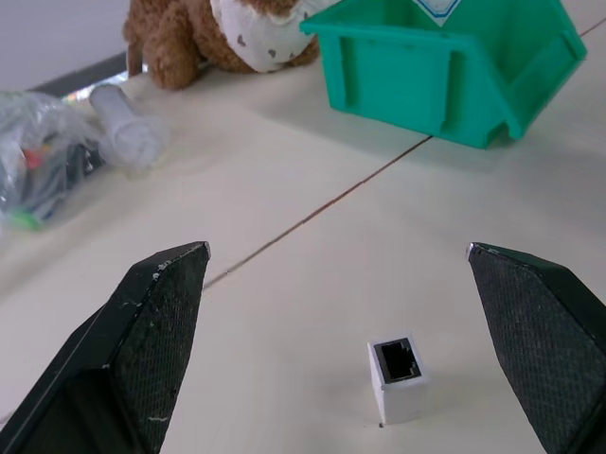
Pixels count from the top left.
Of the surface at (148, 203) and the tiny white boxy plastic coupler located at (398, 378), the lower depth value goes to the tiny white boxy plastic coupler located at (398, 378).
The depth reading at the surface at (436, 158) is 26.3 cm.
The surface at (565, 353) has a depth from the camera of 6.4 cm.
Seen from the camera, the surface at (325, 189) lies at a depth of 26.3 cm.
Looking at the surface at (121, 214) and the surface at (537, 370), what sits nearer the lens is the surface at (537, 370).
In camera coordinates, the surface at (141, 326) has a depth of 6.4 cm.
